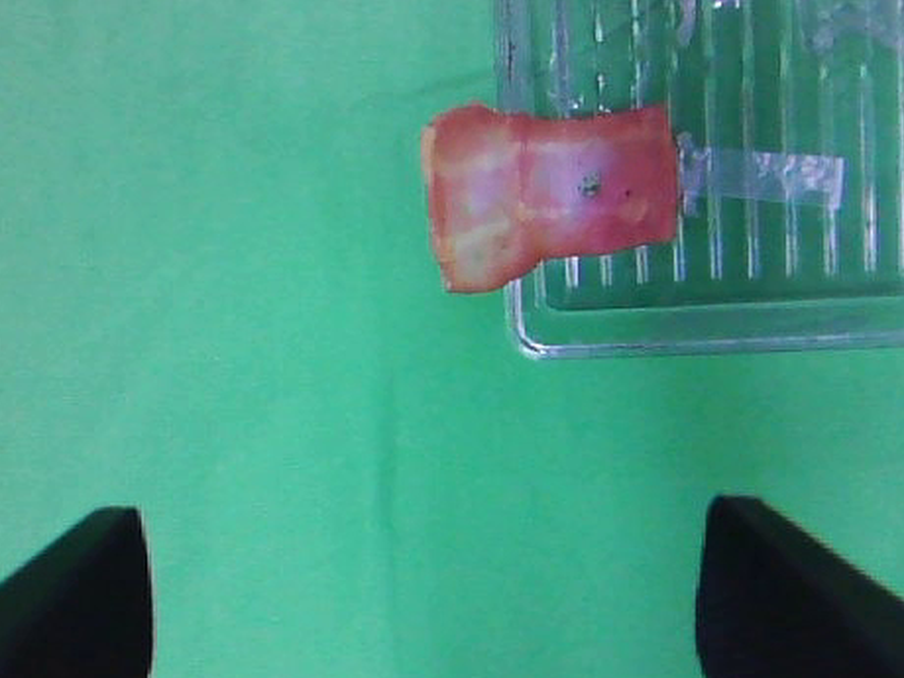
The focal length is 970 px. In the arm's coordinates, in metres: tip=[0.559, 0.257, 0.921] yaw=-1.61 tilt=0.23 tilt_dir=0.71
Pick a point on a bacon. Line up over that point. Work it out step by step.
Bacon: at (488, 213)
Going straight down, the gripper lands at: (506, 302)
Offset right in the image ≈ -0.002 m
Offset up in the image ≈ 0.034 m
Image right, in the arm's axes = (cos(yaw), sin(yaw)) = (cos(-1.61), sin(-1.61)) = (-0.039, -0.999)
Image up, in the arm's axes = (-sin(yaw), cos(yaw)) = (0.999, -0.039)
Move = offset right × image right + offset up × image up = -0.002 × (-0.039, -0.999) + 0.034 × (0.999, -0.039) = (0.034, 0.001) m
Target = tip + move = (0.559, 0.257) + (0.034, 0.001) = (0.593, 0.258) m
Distance to move = √(0.034² + 0.001²) = 0.034 m
Lined up already (within 0.02 m)? 0.034 ≥ 0.02, so no
